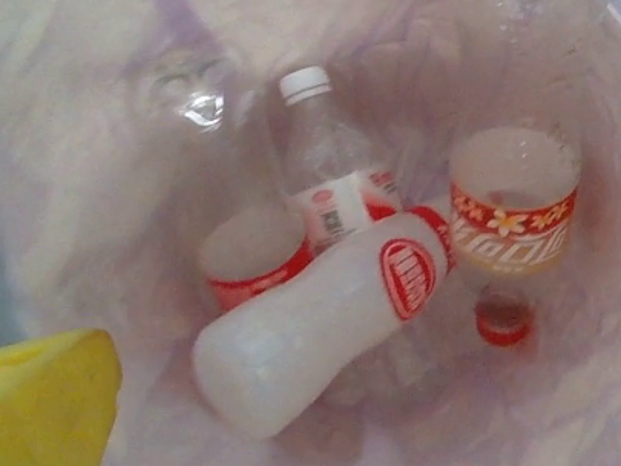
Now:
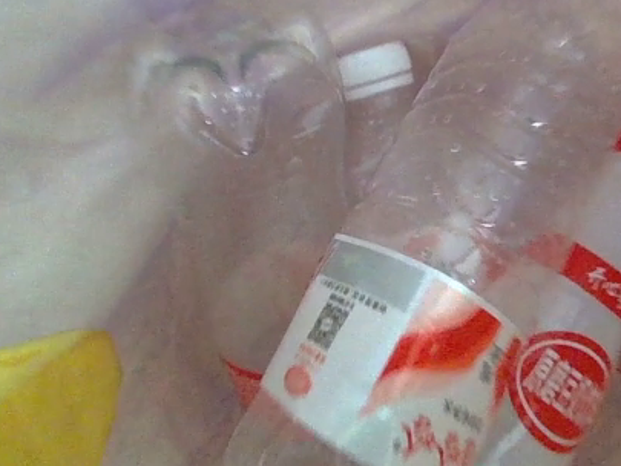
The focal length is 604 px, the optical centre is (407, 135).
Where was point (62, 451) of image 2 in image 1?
on the gripper
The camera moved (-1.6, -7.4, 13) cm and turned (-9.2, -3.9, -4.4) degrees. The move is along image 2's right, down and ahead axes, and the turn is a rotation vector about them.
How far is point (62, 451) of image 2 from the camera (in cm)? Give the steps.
Match in image 1: it moves with the camera, so can't triangulate
Depth by eye ≈ 8.0 cm
